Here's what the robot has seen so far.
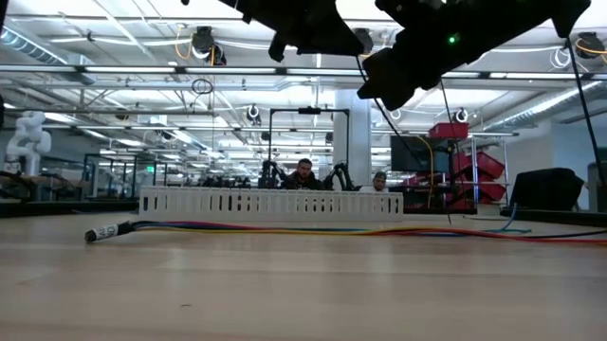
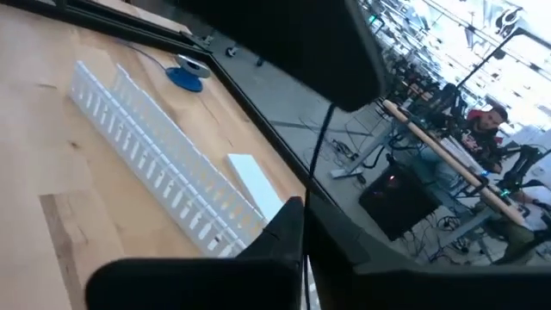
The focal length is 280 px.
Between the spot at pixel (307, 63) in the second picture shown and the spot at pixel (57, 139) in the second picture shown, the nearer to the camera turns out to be the spot at pixel (307, 63) in the second picture shown.
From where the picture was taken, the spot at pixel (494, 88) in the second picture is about one hundred five inches away.
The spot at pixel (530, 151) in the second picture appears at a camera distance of eighty-eight inches.
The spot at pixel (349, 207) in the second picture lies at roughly ninety-four inches from the camera.
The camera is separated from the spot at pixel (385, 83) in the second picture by three inches.
